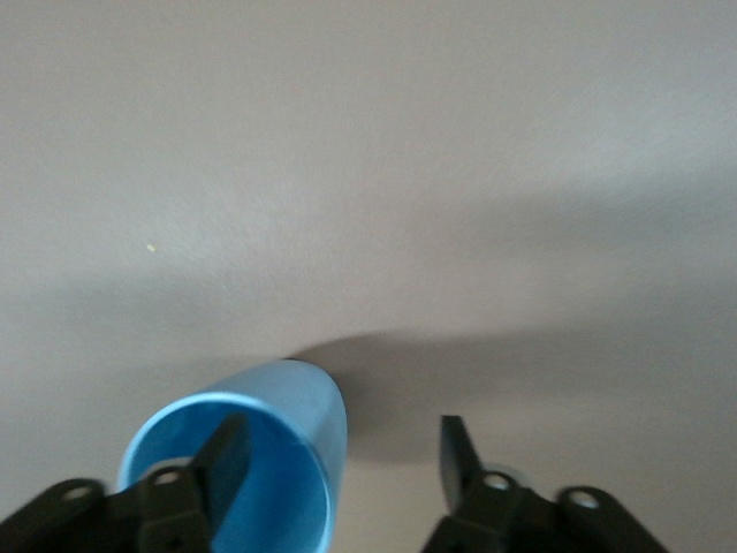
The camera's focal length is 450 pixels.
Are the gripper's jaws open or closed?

Open

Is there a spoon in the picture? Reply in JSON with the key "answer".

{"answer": "no"}

Depth to the light blue cup seen at column 303, row 406, please. Roughly is fine. Spell it out.

Seven inches.

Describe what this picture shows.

A light blue cup sits on a plain grey surface near the two black jaws of a gripper, with a soft shadow stretching out to the right.

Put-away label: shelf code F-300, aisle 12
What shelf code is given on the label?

F-300

